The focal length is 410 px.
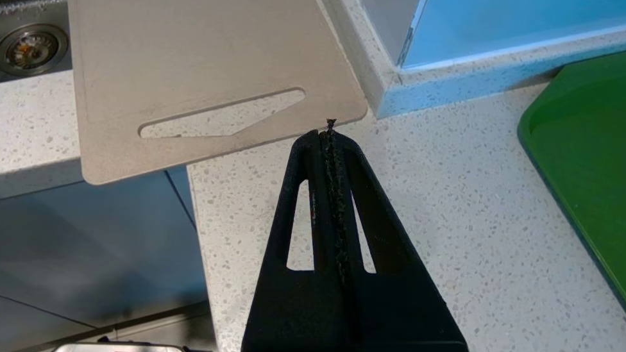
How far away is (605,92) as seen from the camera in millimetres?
420

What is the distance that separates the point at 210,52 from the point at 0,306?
0.606 m

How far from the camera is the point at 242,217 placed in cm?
33.5

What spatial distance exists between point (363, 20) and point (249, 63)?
0.117 meters

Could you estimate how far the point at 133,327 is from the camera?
3.865 feet

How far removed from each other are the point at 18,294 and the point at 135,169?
48.4 cm

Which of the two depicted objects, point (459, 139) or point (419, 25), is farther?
point (459, 139)

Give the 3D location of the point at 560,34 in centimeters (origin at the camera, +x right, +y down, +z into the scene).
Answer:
(22.5, -13.0, 38.6)

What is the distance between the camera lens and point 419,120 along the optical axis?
0.400 meters

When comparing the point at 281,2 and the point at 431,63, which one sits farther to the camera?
the point at 281,2

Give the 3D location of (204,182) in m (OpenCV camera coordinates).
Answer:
(-0.094, 0.005, 0.352)

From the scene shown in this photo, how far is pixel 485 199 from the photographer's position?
369 millimetres

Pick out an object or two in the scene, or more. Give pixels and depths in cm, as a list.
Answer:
- cutting board (194,23): 42.4 cm

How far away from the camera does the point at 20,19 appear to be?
721 mm

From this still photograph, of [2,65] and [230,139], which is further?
[2,65]

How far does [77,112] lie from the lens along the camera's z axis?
0.368 metres

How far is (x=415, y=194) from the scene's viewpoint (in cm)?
36.4

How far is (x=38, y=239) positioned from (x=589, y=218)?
1.900ft
